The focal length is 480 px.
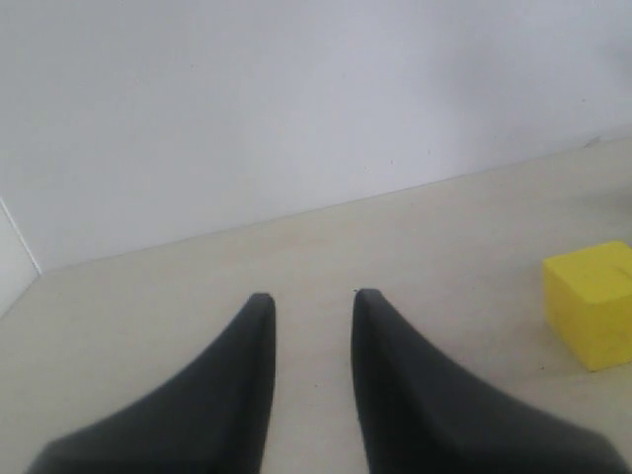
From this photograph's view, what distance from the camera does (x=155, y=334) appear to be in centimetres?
52.9

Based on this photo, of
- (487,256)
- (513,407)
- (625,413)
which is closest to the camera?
(513,407)

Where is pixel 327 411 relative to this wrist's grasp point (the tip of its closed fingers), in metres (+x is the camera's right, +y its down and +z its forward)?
(0.008, 0.119, 0.255)

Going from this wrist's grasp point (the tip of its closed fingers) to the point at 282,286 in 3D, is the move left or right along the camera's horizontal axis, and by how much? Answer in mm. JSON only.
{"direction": "left", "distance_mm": 37}

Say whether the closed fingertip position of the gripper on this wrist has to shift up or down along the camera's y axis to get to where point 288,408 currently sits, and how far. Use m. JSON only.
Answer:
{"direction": "down", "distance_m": 0.122}

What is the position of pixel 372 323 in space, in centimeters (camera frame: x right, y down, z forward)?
(1.2, 2.2, 9.6)

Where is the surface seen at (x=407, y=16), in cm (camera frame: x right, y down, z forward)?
(12.0, -25.6, 63.1)

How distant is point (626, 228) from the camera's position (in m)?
0.493

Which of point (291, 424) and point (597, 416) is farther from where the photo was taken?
point (291, 424)

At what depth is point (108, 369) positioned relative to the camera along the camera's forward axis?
19.42 inches

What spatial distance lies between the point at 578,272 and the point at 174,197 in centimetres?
54.9

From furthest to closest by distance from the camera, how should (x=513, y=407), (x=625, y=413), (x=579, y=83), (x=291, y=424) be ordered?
1. (x=579, y=83)
2. (x=291, y=424)
3. (x=625, y=413)
4. (x=513, y=407)

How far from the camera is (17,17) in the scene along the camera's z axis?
630 millimetres

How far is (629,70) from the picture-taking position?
658 millimetres

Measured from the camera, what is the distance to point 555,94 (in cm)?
67.0

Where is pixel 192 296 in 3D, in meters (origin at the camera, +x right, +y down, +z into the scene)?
(-0.146, 0.098, 0.582)

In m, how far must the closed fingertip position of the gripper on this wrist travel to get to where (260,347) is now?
0.032

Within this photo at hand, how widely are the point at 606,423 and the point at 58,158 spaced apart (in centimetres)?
70.9

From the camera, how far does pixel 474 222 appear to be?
578 millimetres

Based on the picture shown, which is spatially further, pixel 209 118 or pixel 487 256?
pixel 209 118

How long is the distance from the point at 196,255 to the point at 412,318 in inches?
13.81

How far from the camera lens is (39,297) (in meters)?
0.681

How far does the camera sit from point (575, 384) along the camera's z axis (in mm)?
344

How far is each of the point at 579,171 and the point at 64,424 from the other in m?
0.642

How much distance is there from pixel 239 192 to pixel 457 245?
33.3cm

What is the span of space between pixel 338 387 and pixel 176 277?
31.7cm

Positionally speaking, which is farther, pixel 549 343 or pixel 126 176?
pixel 126 176
